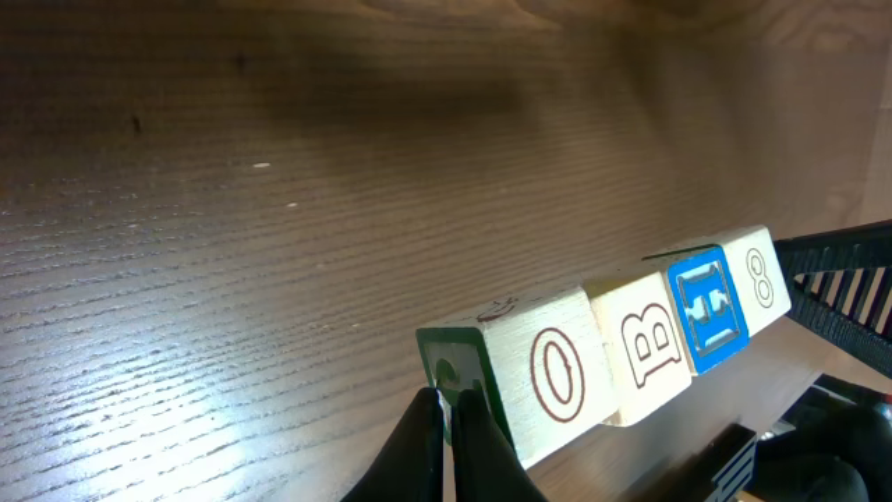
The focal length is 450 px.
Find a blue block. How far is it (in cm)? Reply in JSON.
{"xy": [707, 301], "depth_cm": 12.8}
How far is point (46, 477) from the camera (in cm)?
14.1
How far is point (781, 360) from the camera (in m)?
0.574
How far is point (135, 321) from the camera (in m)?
0.148
